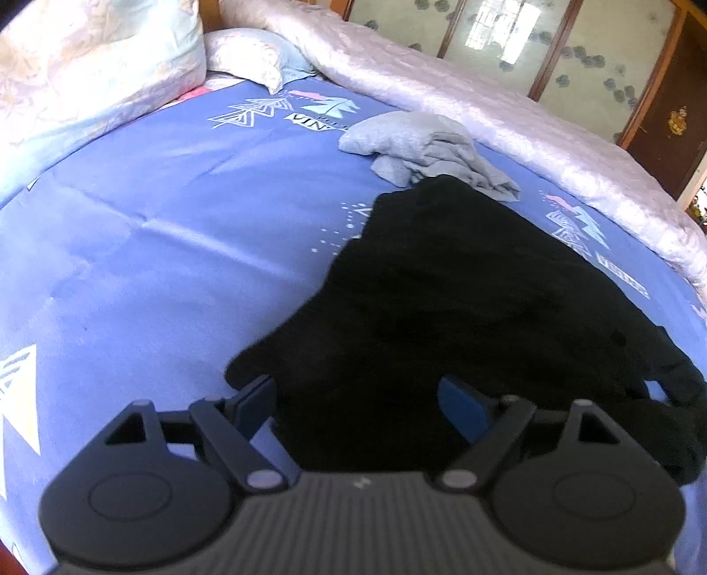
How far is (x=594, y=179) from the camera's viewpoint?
0.62 meters

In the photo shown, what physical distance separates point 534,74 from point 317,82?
1571 mm

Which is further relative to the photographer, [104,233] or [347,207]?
[347,207]

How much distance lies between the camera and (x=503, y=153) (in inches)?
25.86

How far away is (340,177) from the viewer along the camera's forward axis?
1.206ft

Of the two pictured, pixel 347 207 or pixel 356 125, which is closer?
pixel 347 207

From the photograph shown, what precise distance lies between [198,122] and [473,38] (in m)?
1.86

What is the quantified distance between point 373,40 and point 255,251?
124.6 cm

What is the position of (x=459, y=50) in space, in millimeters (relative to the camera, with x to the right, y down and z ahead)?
(588, -1503, 1463)

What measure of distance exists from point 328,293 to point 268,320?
0.05 metres

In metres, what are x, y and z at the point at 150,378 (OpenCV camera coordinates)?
(-0.127, 0.046, 0.164)

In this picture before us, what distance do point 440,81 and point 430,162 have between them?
2.358 feet

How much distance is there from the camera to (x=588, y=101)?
1.35 meters

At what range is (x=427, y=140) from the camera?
1.078ft

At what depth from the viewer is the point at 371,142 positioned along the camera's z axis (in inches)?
14.87

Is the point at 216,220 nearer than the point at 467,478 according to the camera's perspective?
No

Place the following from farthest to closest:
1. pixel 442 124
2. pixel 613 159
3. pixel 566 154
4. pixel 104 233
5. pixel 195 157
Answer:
1. pixel 613 159
2. pixel 566 154
3. pixel 442 124
4. pixel 195 157
5. pixel 104 233

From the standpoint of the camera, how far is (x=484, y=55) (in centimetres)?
143.4

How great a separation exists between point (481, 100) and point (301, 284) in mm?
883

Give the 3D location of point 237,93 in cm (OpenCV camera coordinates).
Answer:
(-23.7, -40.2, 50.5)

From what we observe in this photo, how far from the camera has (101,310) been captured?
17.8 cm

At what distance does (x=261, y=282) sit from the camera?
0.771 feet

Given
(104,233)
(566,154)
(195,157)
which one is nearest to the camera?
(104,233)
